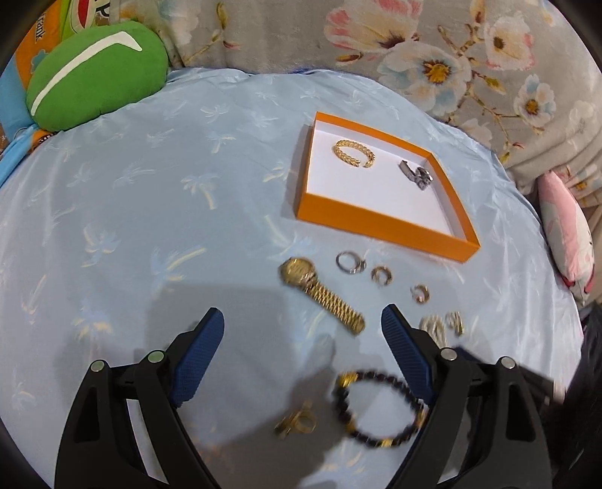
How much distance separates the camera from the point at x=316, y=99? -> Approximately 370mm.
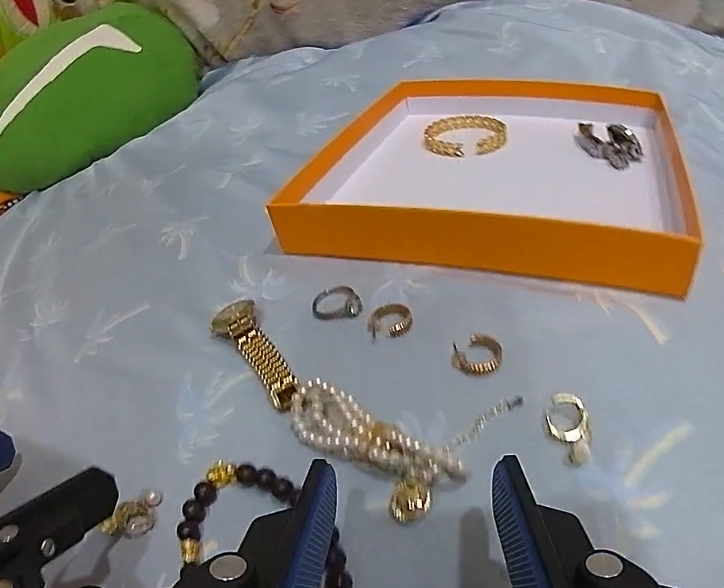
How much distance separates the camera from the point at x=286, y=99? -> Approximately 457mm.
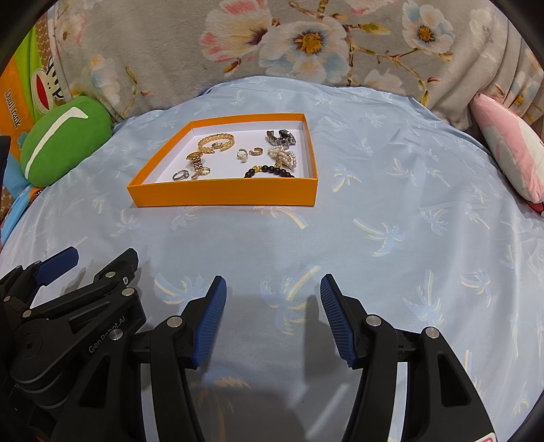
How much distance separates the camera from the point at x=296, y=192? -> Approximately 188mm.
